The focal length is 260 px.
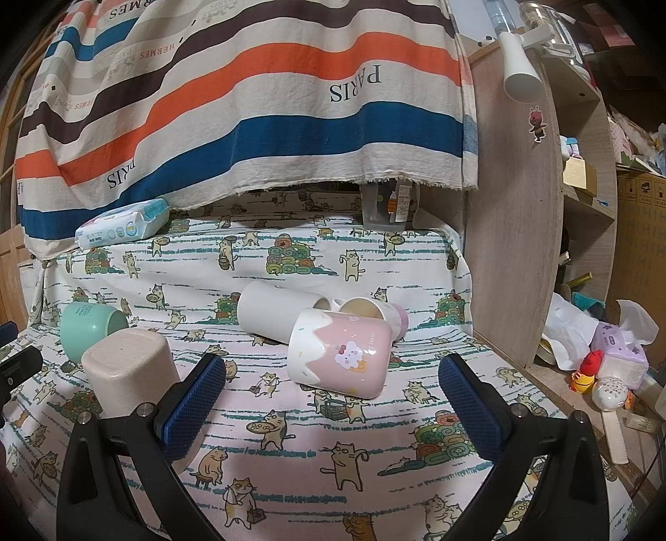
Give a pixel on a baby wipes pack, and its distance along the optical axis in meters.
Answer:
(121, 224), 0.331 meters

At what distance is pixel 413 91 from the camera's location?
0.283 metres

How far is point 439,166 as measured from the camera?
32.7 centimetres

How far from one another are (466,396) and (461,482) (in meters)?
0.136

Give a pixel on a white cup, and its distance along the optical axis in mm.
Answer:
[279, 311], 324 mm

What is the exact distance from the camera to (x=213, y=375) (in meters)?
0.092

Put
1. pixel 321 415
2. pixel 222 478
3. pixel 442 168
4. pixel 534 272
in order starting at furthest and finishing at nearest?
pixel 442 168
pixel 534 272
pixel 321 415
pixel 222 478

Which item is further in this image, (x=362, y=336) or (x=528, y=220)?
(x=528, y=220)

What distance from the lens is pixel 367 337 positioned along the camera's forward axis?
0.227 metres

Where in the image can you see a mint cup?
(89, 329)

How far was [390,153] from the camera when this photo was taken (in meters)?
0.309

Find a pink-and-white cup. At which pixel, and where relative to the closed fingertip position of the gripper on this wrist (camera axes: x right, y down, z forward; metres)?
[341,353], offset (0.007, 0.028, 0.092)

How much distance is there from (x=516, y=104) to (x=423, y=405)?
16.29 inches

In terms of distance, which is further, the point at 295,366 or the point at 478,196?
the point at 478,196

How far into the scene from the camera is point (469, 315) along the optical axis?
1.313 feet

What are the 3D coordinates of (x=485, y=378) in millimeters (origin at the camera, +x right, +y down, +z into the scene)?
(193, 123, 265)

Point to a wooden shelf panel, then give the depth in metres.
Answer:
[511, 208], 0.288 metres

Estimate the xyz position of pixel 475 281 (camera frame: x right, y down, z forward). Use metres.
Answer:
(0.243, 0.001, 0.387)

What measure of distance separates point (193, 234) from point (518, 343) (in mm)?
531

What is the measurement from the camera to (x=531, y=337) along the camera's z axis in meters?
0.261

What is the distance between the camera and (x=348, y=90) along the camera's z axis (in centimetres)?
34.0

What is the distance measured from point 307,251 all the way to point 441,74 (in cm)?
37.5
